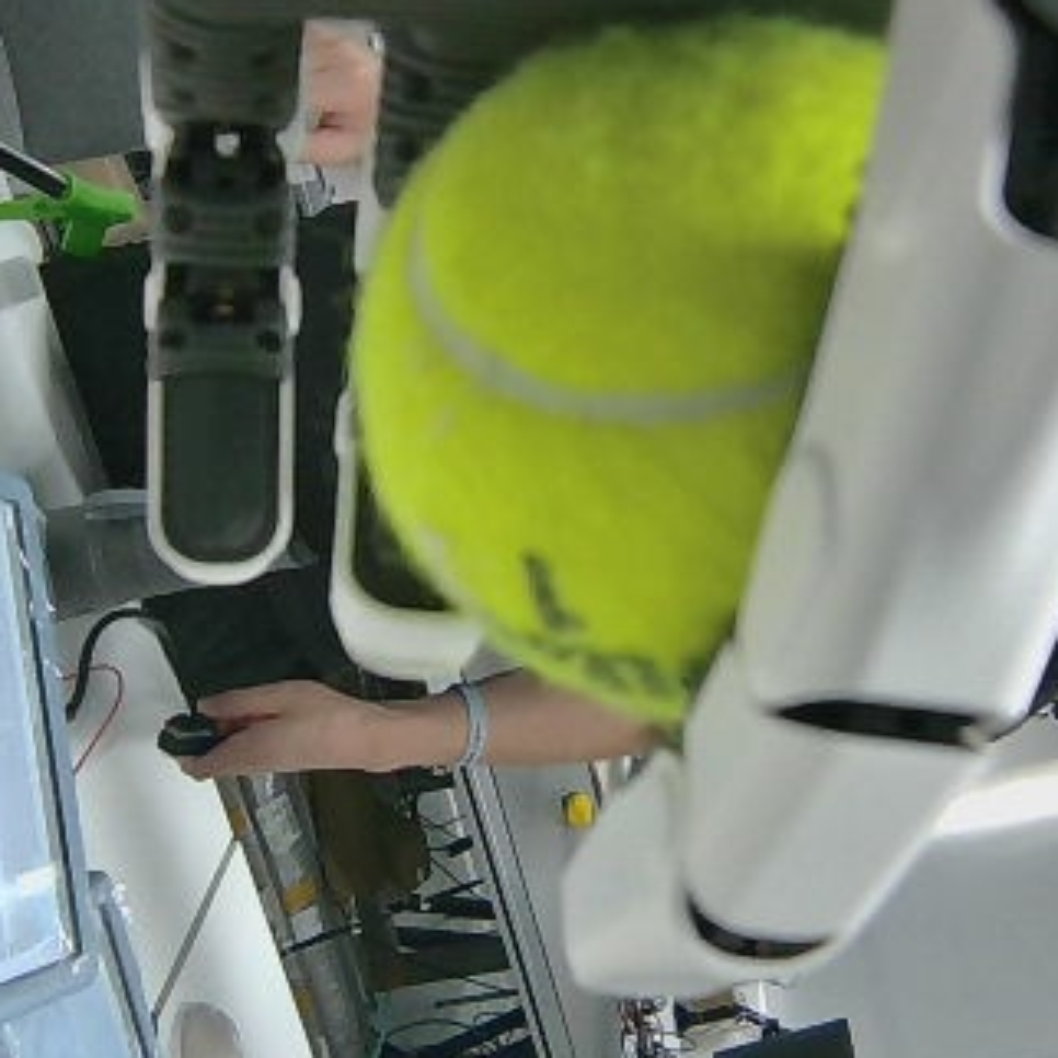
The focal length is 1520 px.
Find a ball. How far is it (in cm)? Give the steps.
Pixel: (596, 294)
Opposite edges: (492, 638), (678, 28)
Apparent span = √((678 - 492)² + (638 - 28)²) = 638 px
Actual span ≈ 4.7 cm
Depth = focal length × actual span / apparent span = 1520 × 4.7 / 638 = 11.2 cm
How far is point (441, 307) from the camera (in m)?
0.11
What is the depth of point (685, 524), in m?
0.10
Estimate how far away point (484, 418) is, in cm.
10.8
